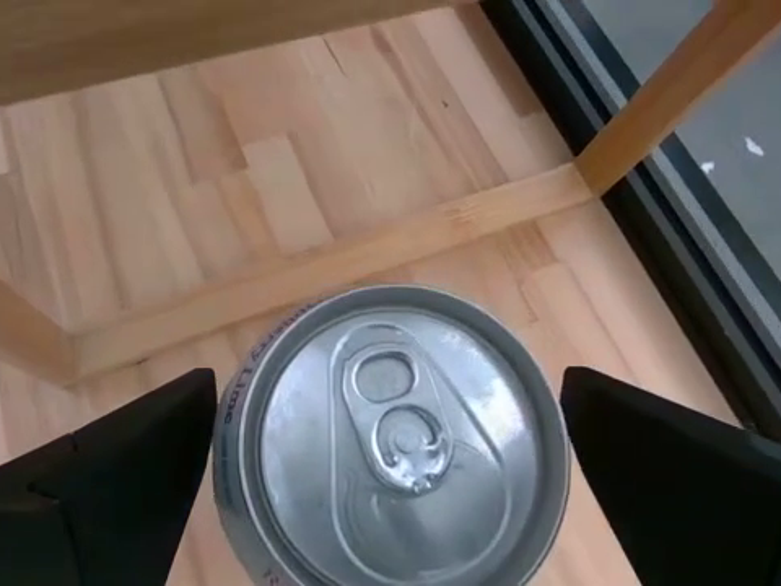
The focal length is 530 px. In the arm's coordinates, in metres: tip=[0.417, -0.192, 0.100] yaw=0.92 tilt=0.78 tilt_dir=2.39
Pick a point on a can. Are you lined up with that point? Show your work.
Can: pixel (391, 454)
Going straight down, the gripper lands at: (398, 383)
Gap right in the image: about -0.005 m
Gap up in the image: about -0.016 m
Image right, in the arm's axes = (cos(yaw), sin(yaw)) = (cos(0.92), sin(0.92)) = (0.606, 0.796)
Image up, in the arm's axes = (-sin(yaw), cos(yaw)) = (-0.796, 0.606)
Move = gap right * image right + gap up * image up = -0.005 * (0.606, 0.796) + (-0.016) * (-0.796, 0.606) = (0.010, -0.014) m
Goal = tip + move = (0.417, -0.192) + (0.010, -0.014) = (0.427, -0.206) m
Distance to move = sqrt(0.010^2 + (-0.014)^2) = 0.017 m
Lined up (within 0.02 m)? 0.017 < 0.02, so yes
